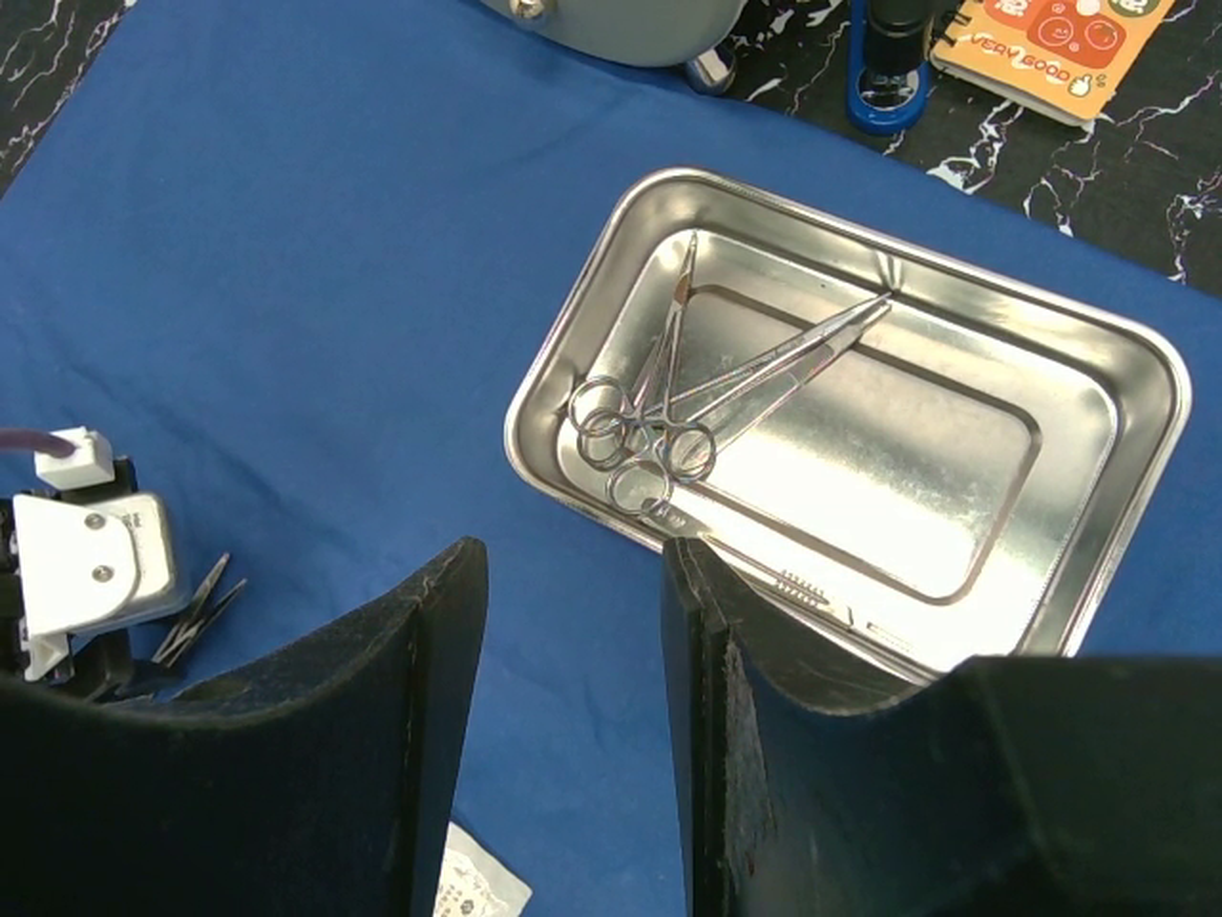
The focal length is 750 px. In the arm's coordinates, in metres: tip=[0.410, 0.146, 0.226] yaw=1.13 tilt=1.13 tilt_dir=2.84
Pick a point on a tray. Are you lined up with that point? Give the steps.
Tray: pixel (936, 507)
Going straight down, the gripper lands at: (703, 601)
Gap right in the image ≈ 0.102 m
Gap up in the image ≈ 0.038 m
Image right, in the arm's axes = (cos(yaw), sin(yaw)) = (cos(1.13), sin(1.13)) = (0.427, 0.904)
Image up, in the arm's axes = (-sin(yaw), cos(yaw)) = (-0.904, 0.427)
Move = gap right × image right + gap up × image up = 0.102 × (0.427, 0.904) + 0.038 × (-0.904, 0.427) = (0.009, 0.108) m
Target = tip + move = (0.410, 0.146) + (0.009, 0.108) = (0.419, 0.254) m
Length of the move = √(0.009² + 0.108²) = 0.108 m
Lined up (within 0.02 m)? 0.108 ≥ 0.02, so no
